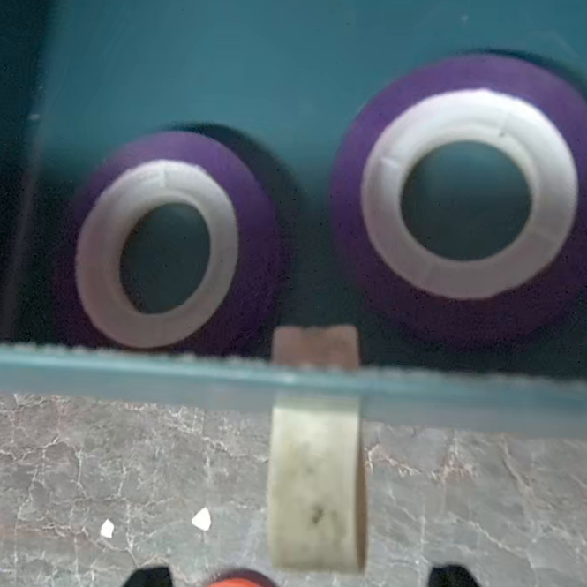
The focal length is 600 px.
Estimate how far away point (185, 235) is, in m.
0.135
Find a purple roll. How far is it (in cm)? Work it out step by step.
Location: (497, 101)
Endpoints: (449, 344), (497, 55)
Size in pixels = √((497 − 449)² + (344 − 55)²) = 293 px
True size ≈ 5.4 cm
Distance = focal length × true size / size in pixels = 600 × 5.4 / 293 = 11.1 cm
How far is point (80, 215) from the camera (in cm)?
14.1
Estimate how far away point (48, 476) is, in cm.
29.8
